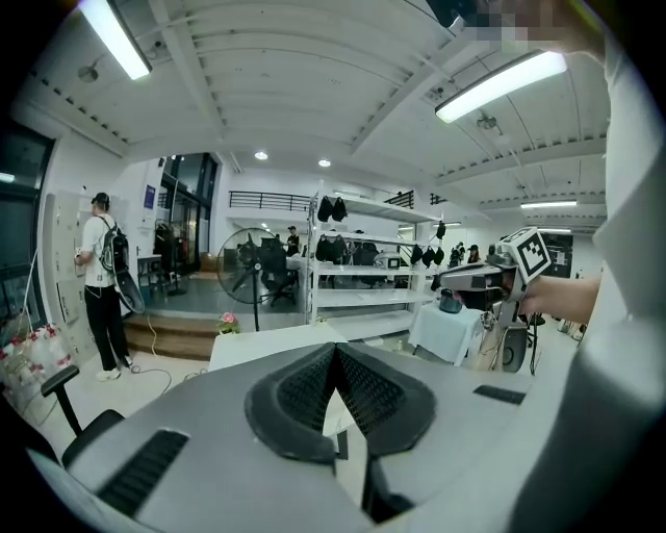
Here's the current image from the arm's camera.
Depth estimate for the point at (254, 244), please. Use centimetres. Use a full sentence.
Measured from the camera, the point at (254, 244) is 146.5 centimetres away.
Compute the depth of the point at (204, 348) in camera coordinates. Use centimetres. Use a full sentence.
The point at (204, 348) has a depth from the camera of 141.0 centimetres.
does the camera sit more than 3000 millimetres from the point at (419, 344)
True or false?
false
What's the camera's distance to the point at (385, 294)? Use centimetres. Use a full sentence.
The range from the camera to the point at (385, 294) is 233.4 centimetres.
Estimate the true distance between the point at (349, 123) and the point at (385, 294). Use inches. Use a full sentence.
A straight line from the point at (349, 123) to the point at (385, 294) would be 97.9 inches long.
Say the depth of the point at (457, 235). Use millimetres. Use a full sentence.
The estimated depth of the point at (457, 235) from the camera is 5280 millimetres.
